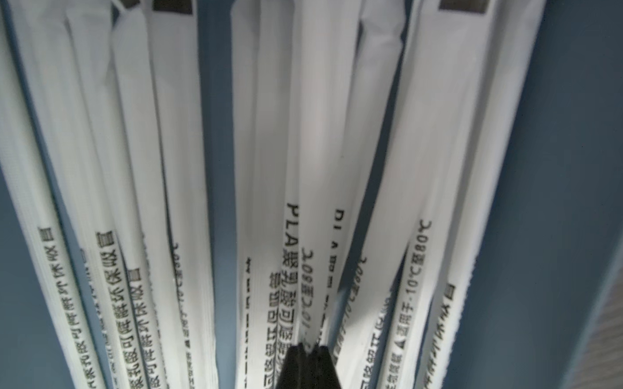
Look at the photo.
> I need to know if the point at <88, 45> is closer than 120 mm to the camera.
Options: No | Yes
Yes
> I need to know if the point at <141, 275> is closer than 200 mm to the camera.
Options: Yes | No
Yes
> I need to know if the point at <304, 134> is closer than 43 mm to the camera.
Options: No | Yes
No
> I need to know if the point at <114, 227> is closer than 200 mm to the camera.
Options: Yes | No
Yes
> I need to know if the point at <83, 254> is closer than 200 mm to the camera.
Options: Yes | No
Yes
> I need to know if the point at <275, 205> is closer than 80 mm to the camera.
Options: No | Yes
No
